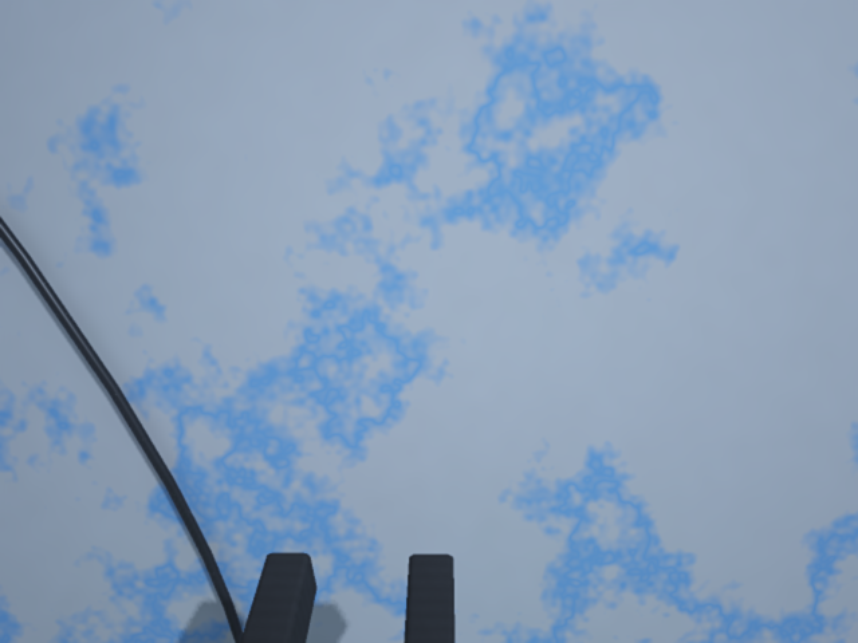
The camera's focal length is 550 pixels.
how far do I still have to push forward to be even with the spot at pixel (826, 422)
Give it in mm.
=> About 47 mm, forward only.
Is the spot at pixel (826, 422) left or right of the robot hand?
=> That's right.
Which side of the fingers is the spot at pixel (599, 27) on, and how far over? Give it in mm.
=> From here, 55 mm right.
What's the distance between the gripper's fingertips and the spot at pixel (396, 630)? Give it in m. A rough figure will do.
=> approx 0.06 m
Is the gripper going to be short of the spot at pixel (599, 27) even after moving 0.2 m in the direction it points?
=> No
